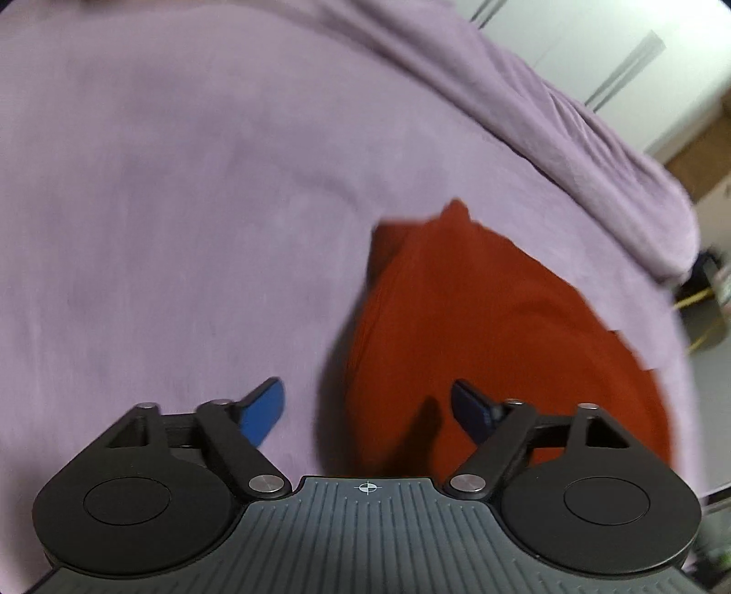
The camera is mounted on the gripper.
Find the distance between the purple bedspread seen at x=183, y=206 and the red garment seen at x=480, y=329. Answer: 197 millimeters
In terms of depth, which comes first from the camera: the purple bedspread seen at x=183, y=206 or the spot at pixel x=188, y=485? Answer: The spot at pixel x=188, y=485
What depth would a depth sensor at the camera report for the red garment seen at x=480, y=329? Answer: 195 millimeters
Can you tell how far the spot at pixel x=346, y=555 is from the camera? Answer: 44 millimeters
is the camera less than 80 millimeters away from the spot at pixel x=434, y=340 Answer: No
